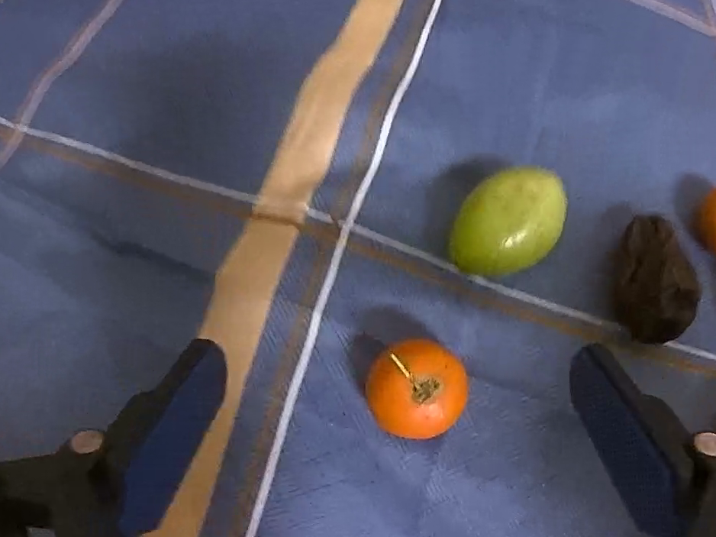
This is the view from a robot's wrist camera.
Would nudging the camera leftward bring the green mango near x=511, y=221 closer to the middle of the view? no
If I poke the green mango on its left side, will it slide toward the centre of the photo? no
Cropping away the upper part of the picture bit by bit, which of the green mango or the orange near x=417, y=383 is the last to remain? the orange
